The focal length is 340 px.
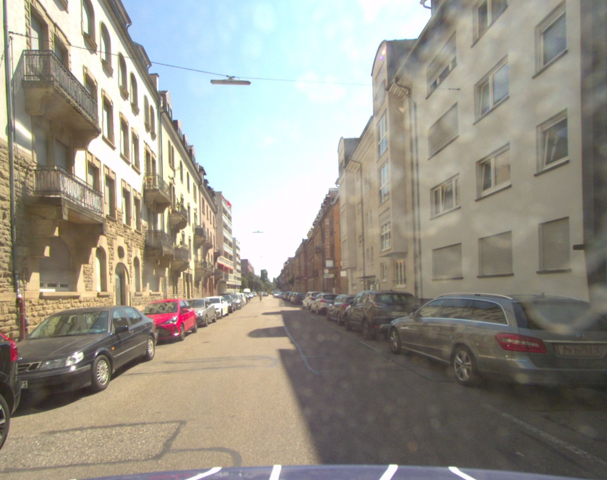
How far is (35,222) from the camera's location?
9902 mm

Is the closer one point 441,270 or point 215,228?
point 441,270

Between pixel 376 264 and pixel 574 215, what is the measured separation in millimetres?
15796

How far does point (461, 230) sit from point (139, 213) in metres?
17.0

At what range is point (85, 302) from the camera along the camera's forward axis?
497 inches

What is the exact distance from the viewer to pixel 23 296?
9.29 metres

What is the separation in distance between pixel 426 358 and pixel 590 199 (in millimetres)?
5728

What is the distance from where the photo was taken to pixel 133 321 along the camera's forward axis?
24.8 feet

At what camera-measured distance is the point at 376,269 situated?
25.0m

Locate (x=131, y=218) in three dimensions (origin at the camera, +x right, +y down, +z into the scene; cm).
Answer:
(-951, -112, 1856)

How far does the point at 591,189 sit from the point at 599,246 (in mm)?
1356

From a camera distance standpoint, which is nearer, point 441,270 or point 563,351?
point 563,351

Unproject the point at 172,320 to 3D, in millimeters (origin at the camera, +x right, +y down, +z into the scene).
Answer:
(-4501, 2726, 11036)

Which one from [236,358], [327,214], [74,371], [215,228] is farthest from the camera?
[215,228]

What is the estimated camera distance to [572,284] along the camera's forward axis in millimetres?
9236

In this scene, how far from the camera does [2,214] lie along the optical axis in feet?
29.3

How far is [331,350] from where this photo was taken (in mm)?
9303

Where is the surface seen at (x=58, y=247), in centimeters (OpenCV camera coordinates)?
(-881, 25, 1173)

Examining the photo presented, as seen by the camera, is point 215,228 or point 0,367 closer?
point 0,367

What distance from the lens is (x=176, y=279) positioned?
2781cm

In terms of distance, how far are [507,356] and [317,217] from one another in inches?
2127

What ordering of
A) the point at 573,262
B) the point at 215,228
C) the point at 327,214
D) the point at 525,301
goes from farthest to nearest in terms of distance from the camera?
1. the point at 215,228
2. the point at 327,214
3. the point at 525,301
4. the point at 573,262

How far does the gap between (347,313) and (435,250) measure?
18.9 ft
